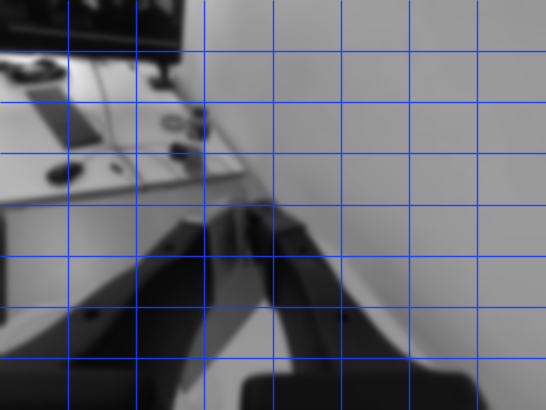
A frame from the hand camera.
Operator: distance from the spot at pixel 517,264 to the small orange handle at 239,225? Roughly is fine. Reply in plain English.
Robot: Around 564 mm, point to point.
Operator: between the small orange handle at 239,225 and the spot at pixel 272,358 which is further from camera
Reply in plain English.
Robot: The spot at pixel 272,358 is further away.
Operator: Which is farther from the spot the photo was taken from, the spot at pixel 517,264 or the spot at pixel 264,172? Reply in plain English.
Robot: The spot at pixel 264,172 is the more distant one.
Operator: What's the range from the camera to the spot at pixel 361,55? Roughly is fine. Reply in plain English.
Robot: Roughly 699 mm.
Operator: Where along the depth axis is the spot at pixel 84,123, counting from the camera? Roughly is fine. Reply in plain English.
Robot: The spot at pixel 84,123 sits about 1126 mm away.
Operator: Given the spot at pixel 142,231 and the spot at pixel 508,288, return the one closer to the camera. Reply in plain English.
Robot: The spot at pixel 508,288 is nearer.
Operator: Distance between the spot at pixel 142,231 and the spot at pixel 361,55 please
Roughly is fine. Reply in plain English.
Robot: It's about 674 mm.
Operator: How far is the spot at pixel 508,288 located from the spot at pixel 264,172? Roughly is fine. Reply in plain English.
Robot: 740 mm
